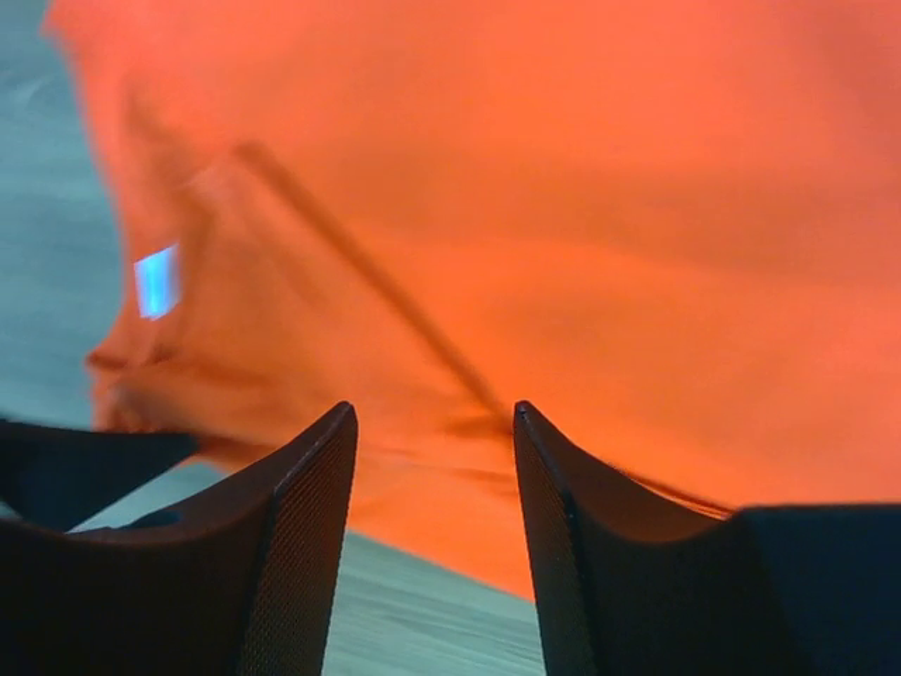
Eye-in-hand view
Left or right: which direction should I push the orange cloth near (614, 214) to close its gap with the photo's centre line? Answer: left
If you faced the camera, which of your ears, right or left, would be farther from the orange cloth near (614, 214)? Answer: right
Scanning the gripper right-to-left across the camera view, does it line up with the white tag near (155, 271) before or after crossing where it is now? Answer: after
